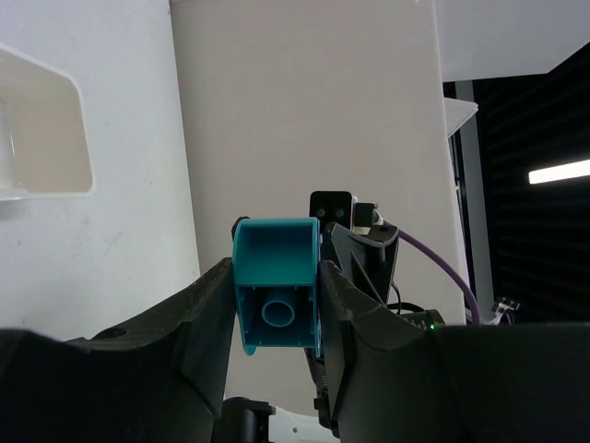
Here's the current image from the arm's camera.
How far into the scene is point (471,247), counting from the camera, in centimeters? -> 407.0
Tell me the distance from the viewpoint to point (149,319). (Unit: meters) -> 0.083
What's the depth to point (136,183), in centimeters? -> 50.4
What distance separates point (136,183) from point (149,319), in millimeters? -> 469
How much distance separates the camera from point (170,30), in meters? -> 0.698
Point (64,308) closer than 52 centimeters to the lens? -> yep
